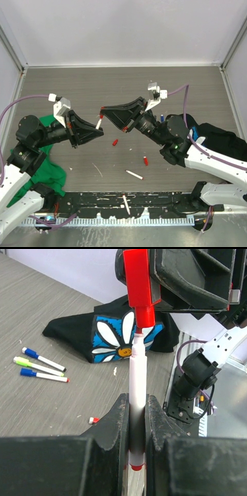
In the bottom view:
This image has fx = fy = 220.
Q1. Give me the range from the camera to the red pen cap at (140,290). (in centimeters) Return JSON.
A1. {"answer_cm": 9.7}

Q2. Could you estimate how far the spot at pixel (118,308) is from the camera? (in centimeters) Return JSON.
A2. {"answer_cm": 56.4}

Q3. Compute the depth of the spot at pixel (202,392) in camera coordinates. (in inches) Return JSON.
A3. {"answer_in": 25.3}

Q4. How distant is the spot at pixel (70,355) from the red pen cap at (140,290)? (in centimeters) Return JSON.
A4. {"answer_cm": 51.3}

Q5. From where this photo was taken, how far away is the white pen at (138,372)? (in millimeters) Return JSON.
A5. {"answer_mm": 115}

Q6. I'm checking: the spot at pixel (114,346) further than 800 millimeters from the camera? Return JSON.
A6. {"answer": false}

